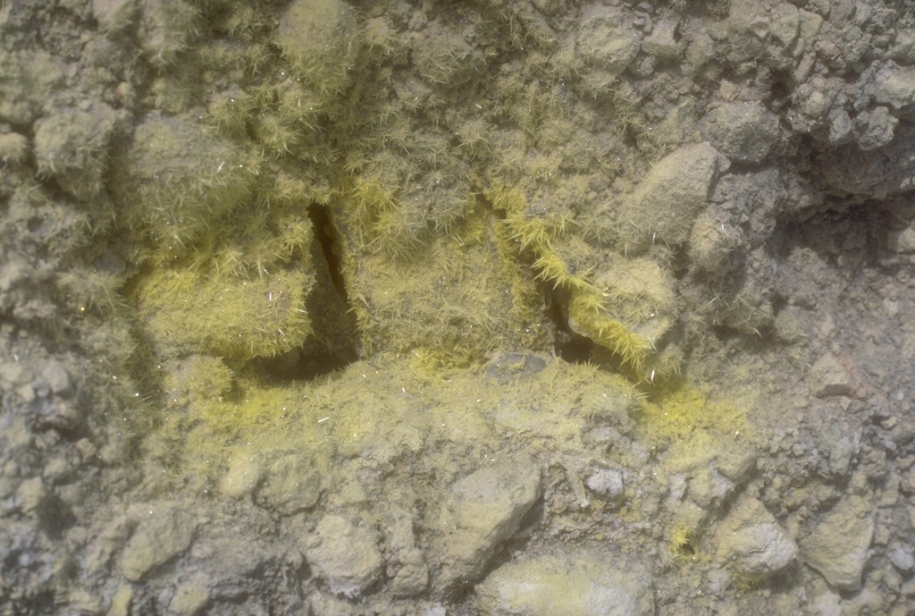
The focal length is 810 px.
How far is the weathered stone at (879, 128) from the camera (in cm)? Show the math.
Opposite edges: (877, 106), (877, 148)
Physical size ≈ 2.3 cm
Apparent size = 148 - 106 = 42 px
Depth = focal length * physical size / apparent size = 810 * 2.3 / 42 = 44.4 cm
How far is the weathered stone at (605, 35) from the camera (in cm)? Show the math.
Opposite edges: (612, 6), (612, 74)
Physical size ≈ 3.5 cm
Apparent size = 74 - 6 = 68 px
Depth = focal length * physical size / apparent size = 810 * 3.5 / 68 = 41.7 cm
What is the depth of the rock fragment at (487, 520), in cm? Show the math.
Opposite edges: (537, 464), (432, 589)
Physical size ≈ 8.3 cm
Apparent size = sqrt((537 - 432)^2 + (589 - 464)^2) = 163 px
Depth = focal length * physical size / apparent size = 810 * 8.3 / 163 = 41.2 cm
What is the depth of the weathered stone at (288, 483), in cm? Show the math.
Opposite edges: (257, 491), (321, 491)
Physical size ≈ 3.1 cm
Apparent size = 321 - 257 = 64 px
Depth = focal length * physical size / apparent size = 810 * 3.1 / 64 = 39.2 cm
